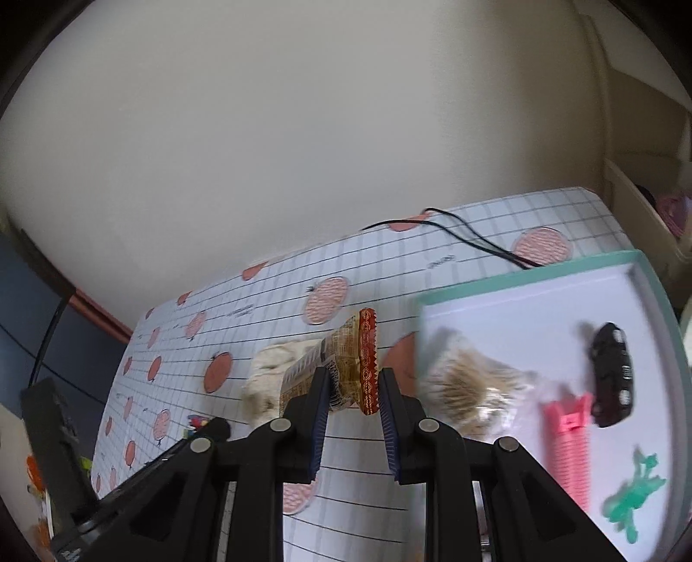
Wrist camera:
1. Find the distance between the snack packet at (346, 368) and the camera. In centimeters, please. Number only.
11.4
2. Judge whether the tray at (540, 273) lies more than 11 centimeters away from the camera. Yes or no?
yes
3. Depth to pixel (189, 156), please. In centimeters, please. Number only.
33.8
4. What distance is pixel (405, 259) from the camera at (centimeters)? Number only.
29.4
